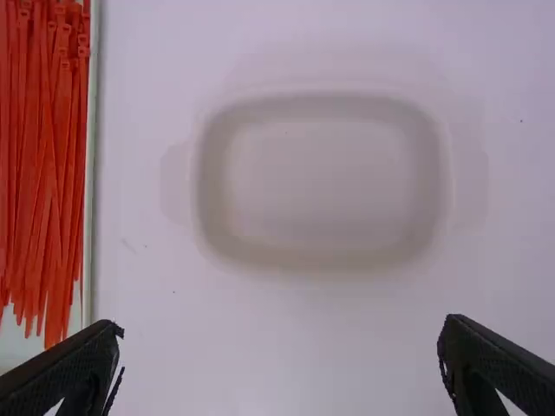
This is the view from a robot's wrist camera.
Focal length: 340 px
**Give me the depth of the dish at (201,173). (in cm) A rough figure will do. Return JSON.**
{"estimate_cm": 27}

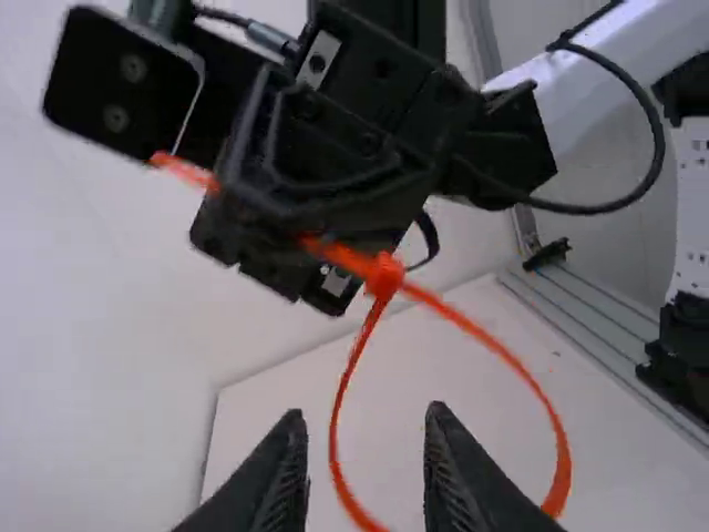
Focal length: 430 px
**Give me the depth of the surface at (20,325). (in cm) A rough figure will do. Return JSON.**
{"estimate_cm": 52}

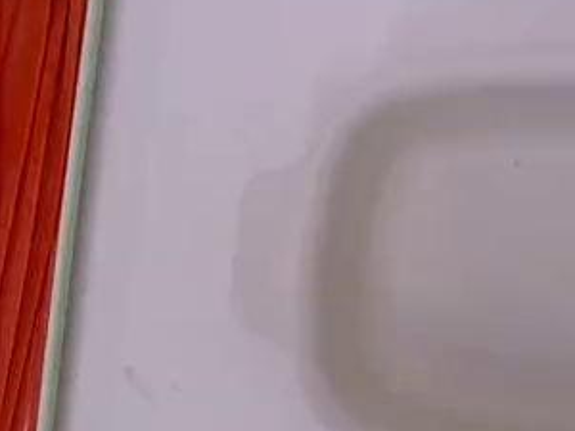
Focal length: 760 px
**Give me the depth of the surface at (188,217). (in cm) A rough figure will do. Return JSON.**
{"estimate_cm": 32}

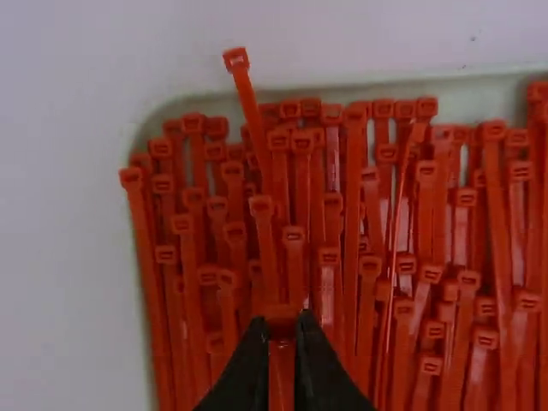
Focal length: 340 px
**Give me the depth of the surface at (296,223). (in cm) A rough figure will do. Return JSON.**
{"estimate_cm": 14}

